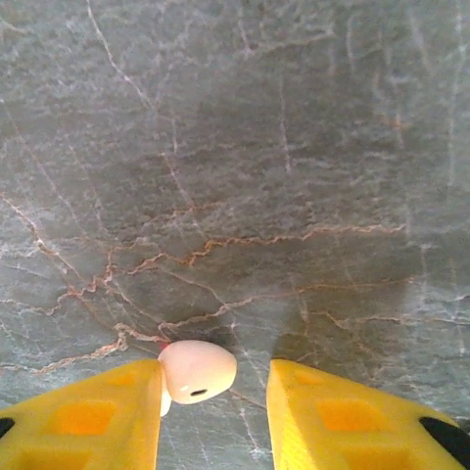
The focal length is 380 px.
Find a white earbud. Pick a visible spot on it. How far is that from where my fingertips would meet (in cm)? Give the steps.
Where the fingertips would meet: pixel (215, 375), depth ≈ 9.3 cm
White earbud: pixel (196, 370), depth ≈ 8.8 cm
Ahead = object depth − fingertip depth = 8.8 − 9.3 = -0.5 cm
Right of the fingertips ≈ -0.4 cm
Down from the fingertips ≈ -0.3 cm
Total distance = √(ahead² + right² + down²) = √((-0.5)² + (-0.4)² + (-0.3)²) = 0.7 cm
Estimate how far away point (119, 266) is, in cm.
8.6
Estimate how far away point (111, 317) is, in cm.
9.5
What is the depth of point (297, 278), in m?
0.077
